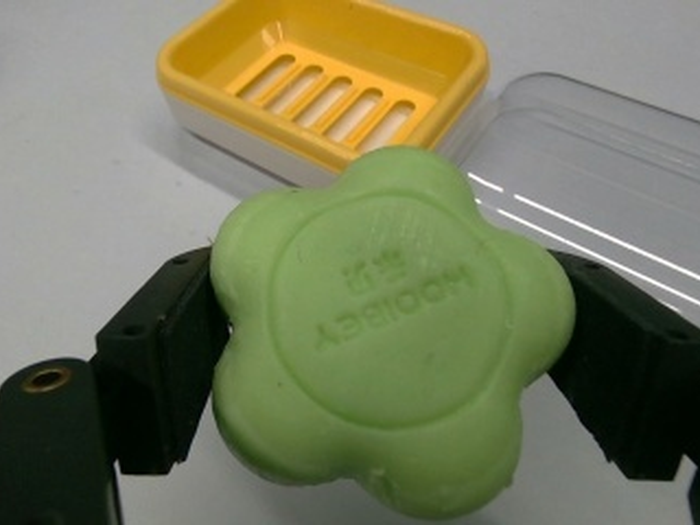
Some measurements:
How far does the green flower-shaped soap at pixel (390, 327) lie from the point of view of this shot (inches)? ~2.7 in
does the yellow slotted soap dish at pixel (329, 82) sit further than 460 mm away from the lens no
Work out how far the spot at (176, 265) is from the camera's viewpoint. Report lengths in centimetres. ~8.6 cm
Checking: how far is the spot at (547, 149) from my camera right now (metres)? ~0.213 m
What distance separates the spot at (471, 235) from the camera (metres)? ~0.072 m
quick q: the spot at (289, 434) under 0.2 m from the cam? yes
